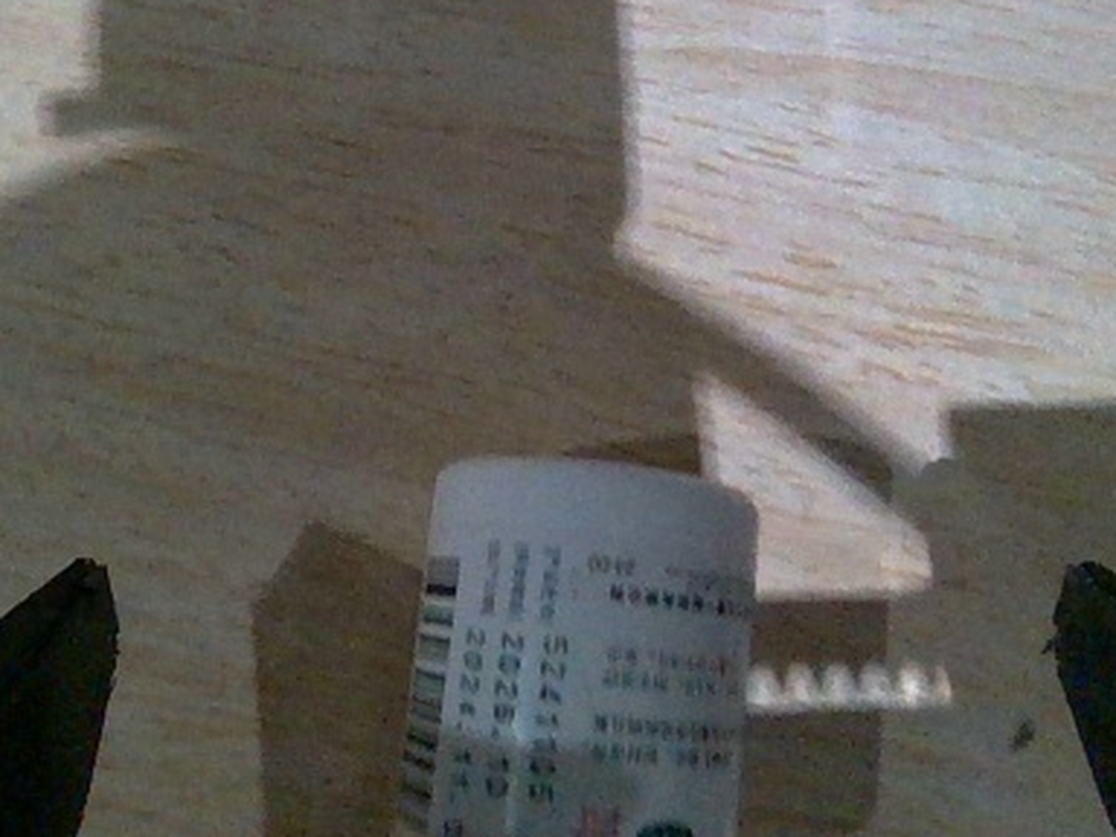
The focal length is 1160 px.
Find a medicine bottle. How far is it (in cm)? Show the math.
Position in the image: (573, 771)
Edge pixels: (406, 739), (742, 760)
Apparent size = sqrt((742 - 406)^2 + (760 - 739)^2) = 337 px
True size: about 2.8 cm
Distance = focal length * true size / apparent size = 1160 * 2.8 / 337 = 9.6 cm
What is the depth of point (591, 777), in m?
0.090
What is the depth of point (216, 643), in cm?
11.8
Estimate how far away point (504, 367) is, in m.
0.129
